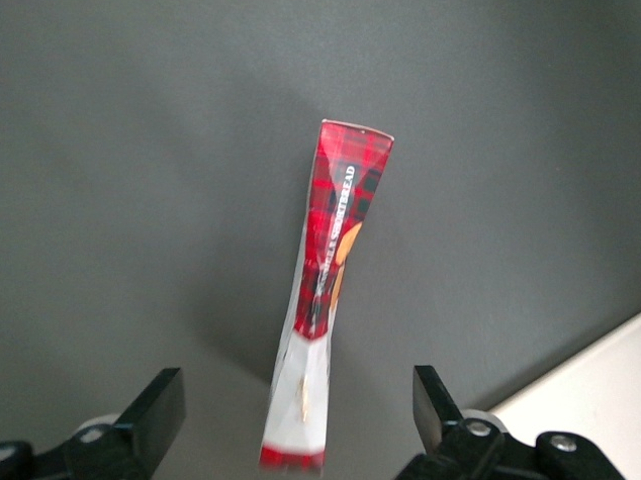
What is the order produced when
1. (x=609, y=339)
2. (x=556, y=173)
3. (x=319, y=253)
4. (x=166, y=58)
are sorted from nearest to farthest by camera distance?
(x=319, y=253) < (x=166, y=58) < (x=556, y=173) < (x=609, y=339)

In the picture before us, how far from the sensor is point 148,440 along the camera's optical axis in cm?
11.9

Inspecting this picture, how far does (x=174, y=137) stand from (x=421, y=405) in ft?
0.853

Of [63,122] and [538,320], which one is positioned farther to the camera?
[538,320]

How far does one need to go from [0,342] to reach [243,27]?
0.312m

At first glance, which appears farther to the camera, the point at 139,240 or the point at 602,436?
the point at 602,436

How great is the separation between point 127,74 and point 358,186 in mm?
205

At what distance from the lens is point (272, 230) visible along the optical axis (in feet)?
1.039

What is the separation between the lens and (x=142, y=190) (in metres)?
0.305

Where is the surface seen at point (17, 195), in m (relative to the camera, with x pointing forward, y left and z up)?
(0.299, 0.230, 0.034)

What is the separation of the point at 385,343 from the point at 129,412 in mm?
252

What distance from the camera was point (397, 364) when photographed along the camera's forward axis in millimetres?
341

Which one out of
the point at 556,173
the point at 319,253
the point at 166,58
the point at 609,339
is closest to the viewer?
the point at 319,253

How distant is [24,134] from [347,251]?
10.21 inches

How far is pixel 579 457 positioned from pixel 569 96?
319 millimetres

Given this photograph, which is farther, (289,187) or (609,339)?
(609,339)

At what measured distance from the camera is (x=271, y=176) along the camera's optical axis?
310 millimetres

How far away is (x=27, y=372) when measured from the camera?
31.9cm

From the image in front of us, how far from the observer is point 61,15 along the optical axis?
11.16 inches

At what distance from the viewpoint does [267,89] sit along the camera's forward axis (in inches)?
11.83

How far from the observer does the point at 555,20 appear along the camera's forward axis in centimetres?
30.9

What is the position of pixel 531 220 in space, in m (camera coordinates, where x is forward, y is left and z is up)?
(0.331, -0.180, 0.016)

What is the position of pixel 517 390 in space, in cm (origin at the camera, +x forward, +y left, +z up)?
(35.4, -18.0, -13.8)
